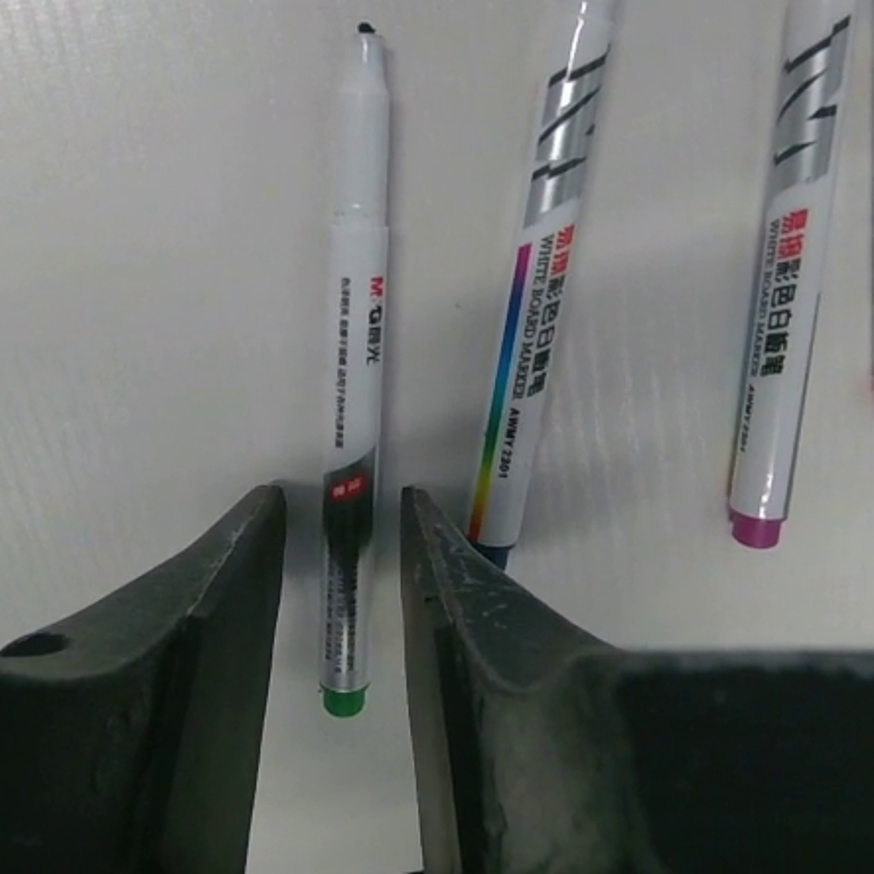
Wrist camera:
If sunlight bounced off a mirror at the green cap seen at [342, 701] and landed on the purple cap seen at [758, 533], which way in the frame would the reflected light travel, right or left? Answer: right
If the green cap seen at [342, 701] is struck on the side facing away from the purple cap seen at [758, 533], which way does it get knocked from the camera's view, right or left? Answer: right
